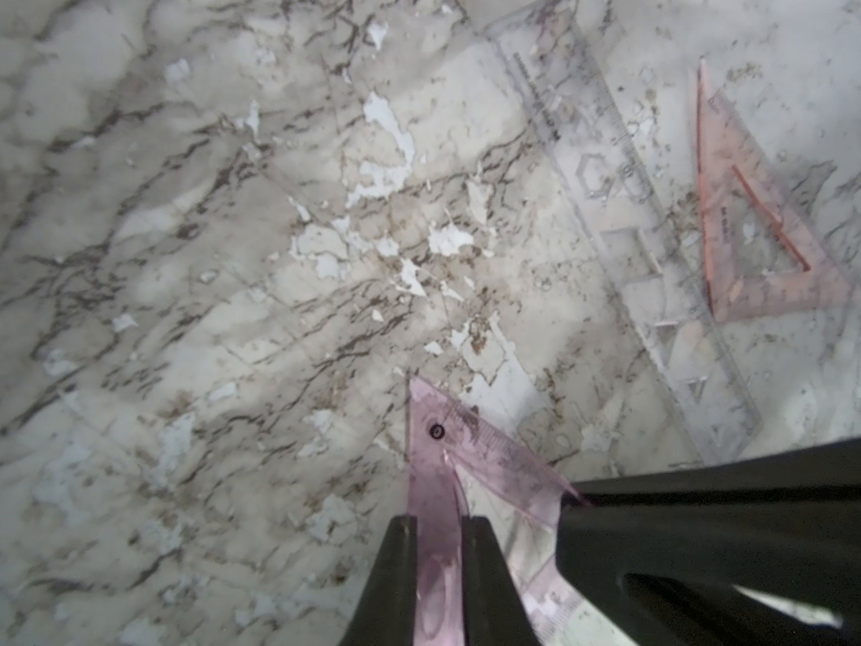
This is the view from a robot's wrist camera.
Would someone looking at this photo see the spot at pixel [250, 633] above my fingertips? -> no
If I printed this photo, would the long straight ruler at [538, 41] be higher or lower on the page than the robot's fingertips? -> higher
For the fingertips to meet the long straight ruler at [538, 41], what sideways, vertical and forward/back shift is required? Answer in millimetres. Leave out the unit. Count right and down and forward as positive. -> [30, -110, 65]
